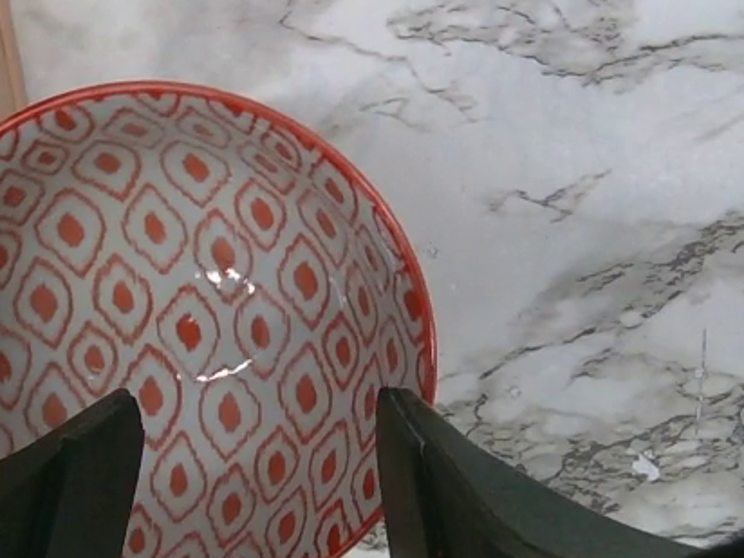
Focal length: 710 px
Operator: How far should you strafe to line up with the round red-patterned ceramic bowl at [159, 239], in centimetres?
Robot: Left: 2.7 cm.
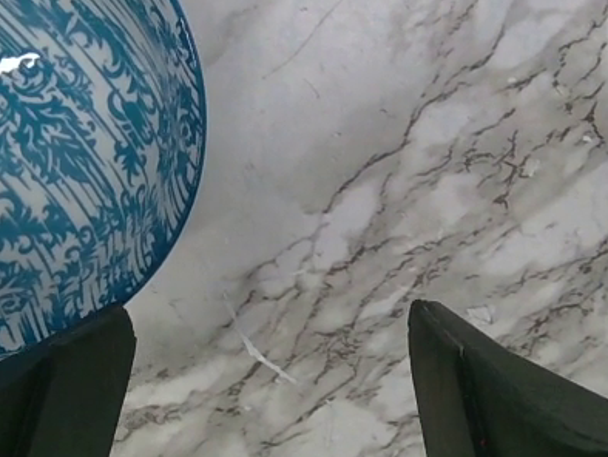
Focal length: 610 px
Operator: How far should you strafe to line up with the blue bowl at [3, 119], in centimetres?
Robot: Left: 7.3 cm.
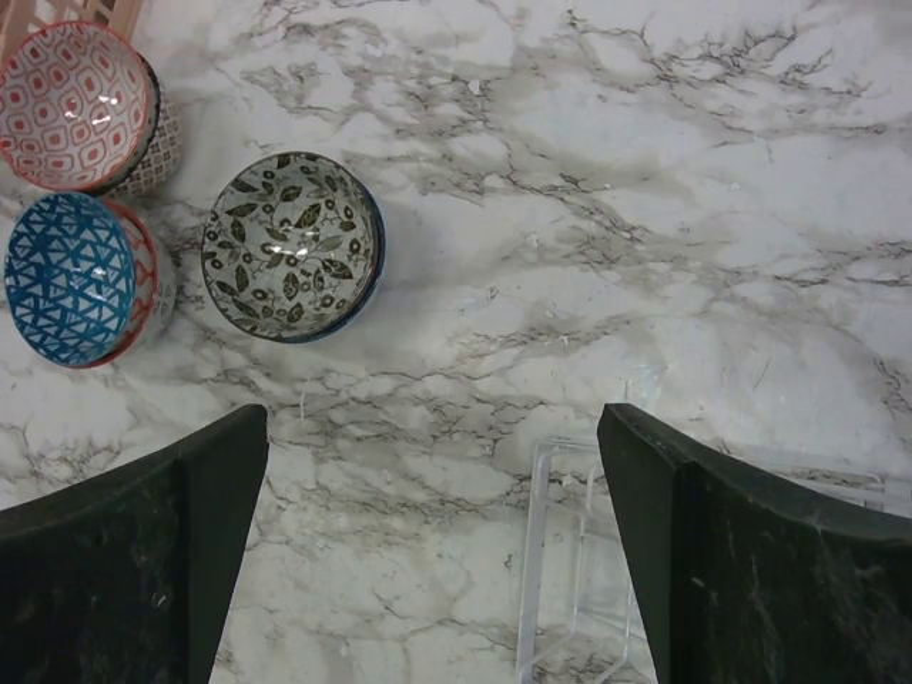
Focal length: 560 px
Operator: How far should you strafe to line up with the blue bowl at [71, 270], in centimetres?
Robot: Left: 27.8 cm.
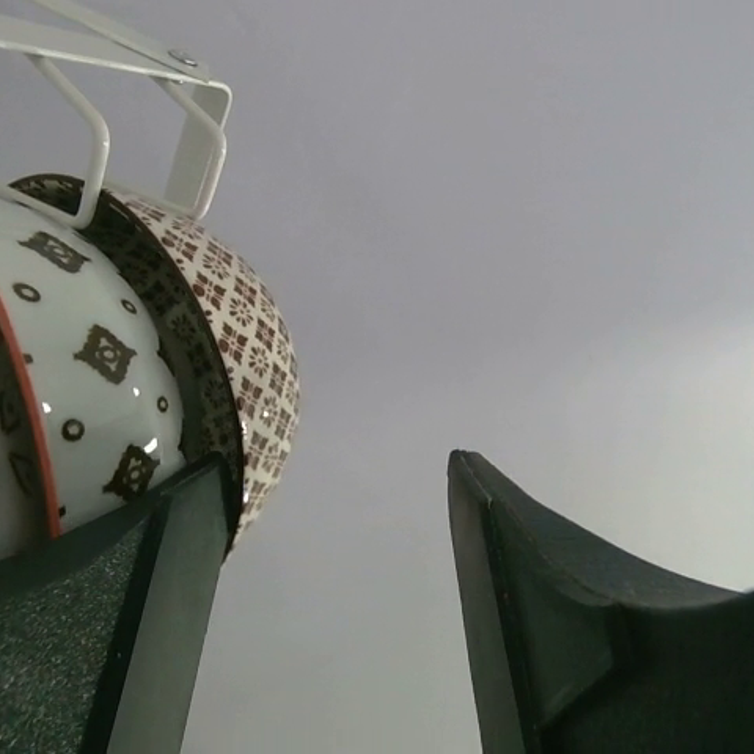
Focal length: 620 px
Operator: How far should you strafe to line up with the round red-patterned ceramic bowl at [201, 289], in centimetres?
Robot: Left: 2.9 cm.
